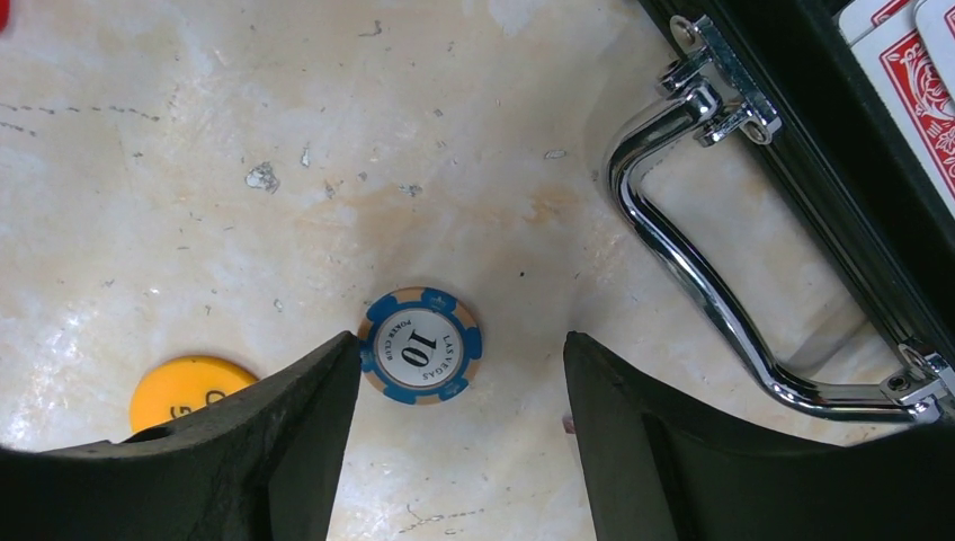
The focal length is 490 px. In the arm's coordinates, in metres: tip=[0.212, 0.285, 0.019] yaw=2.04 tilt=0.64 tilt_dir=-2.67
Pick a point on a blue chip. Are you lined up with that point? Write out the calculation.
Blue chip: pixel (421, 344)
Going straight down, the gripper lands at: (465, 335)
Error right in the image ≈ -0.014 m
Error up in the image ≈ -0.003 m
Image right, in the arm's axes = (cos(yaw), sin(yaw)) = (cos(2.04), sin(2.04)) = (-0.452, 0.892)
Image up, in the arm's axes = (-sin(yaw), cos(yaw)) = (-0.892, -0.452)
Move = error right × image right + error up × image up = -0.014 × (-0.452, 0.892) + (-0.003) × (-0.892, -0.452) = (0.009, -0.011) m
Goal = tip + move = (0.212, 0.285) + (0.009, -0.011) = (0.221, 0.274) m
Length of the move = √(0.009² + (-0.011)²) = 0.014 m
Lined up (within 0.02 m)? 0.014 < 0.02, so yes
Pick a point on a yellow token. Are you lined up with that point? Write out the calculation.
Yellow token: pixel (185, 389)
Going straight down, the gripper lands at: (465, 335)
Error right in the image ≈ -0.090 m
Error up in the image ≈ -0.019 m
Image right, in the arm's axes = (cos(yaw), sin(yaw)) = (cos(2.04), sin(2.04)) = (-0.452, 0.892)
Image up, in the arm's axes = (-sin(yaw), cos(yaw)) = (-0.892, -0.452)
Move = error right × image right + error up × image up = -0.090 × (-0.452, 0.892) + (-0.019) × (-0.892, -0.452) = (0.058, -0.072) m
Goal = tip + move = (0.212, 0.285) + (0.058, -0.072) = (0.270, 0.213) m
Length of the move = √(0.058² + (-0.072)²) = 0.092 m
Lined up (within 0.02 m)? 0.092 ≥ 0.02, so no
